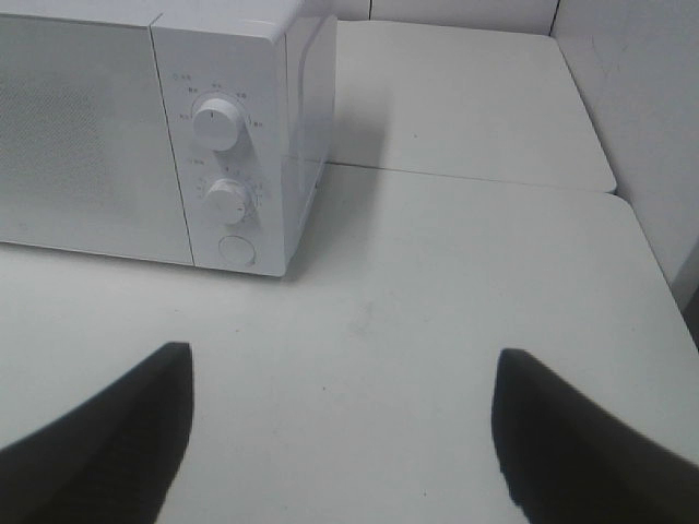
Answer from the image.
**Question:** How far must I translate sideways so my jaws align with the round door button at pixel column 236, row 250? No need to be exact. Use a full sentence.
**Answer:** For the fingers to line up with the round door button at pixel column 236, row 250, the hand should shift 10 centimetres to the left.

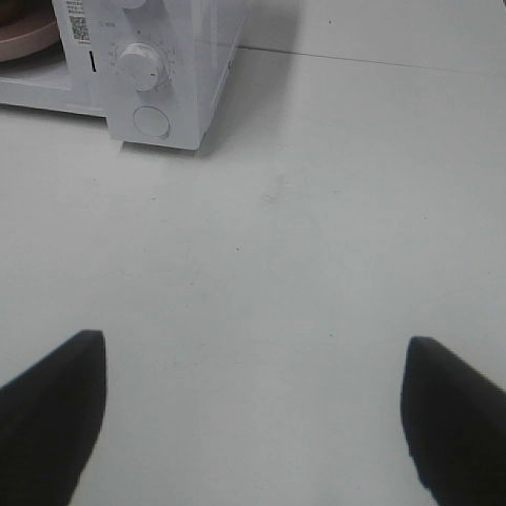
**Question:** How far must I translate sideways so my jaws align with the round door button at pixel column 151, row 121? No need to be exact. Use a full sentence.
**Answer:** For the fingers to line up with the round door button at pixel column 151, row 121, the hand should shift 10 centimetres to the left.

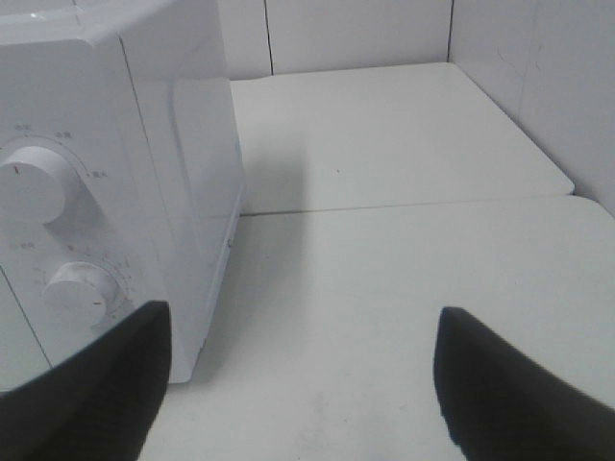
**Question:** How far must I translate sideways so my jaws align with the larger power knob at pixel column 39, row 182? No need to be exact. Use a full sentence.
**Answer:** For the fingers to line up with the larger power knob at pixel column 39, row 182, the hand should shift 13 centimetres to the left.

